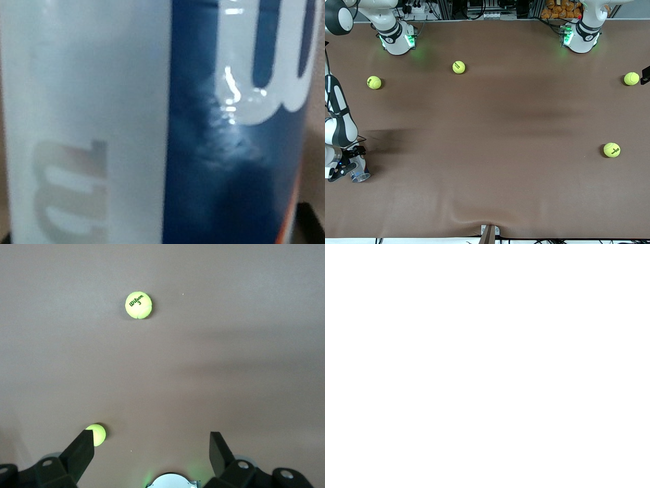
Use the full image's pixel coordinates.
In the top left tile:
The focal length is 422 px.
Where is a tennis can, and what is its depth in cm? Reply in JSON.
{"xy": [165, 70], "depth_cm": 8.4}
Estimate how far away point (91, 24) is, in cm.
8.2
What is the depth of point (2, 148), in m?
0.152
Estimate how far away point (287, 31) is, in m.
0.095
